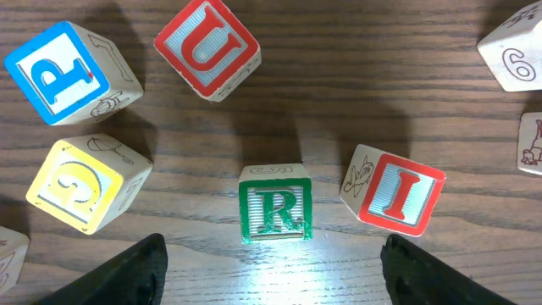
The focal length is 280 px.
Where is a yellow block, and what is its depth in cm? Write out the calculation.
Location: (76, 185)
Opposite edges: (40, 168), (109, 206)
Size in pixels = √((109 − 40)² + (206 − 168)²) = 79 px
Physical size ≈ 3.0 cm
Distance from the camera = focal length × physical size / size in pixels = 280 × 3.0 / 79 = 10.6 cm
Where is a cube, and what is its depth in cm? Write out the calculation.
Location: (93, 174)
Opposite edges: (66, 222), (112, 138)
Size in pixels = √((112 − 66)² + (222 − 138)²) = 96 px
Physical size ≈ 4.0 cm
Distance from the camera = focal length × physical size / size in pixels = 280 × 4.0 / 96 = 11.7 cm
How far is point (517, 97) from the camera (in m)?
0.138
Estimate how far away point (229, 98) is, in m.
0.134
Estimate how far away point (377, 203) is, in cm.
11.2
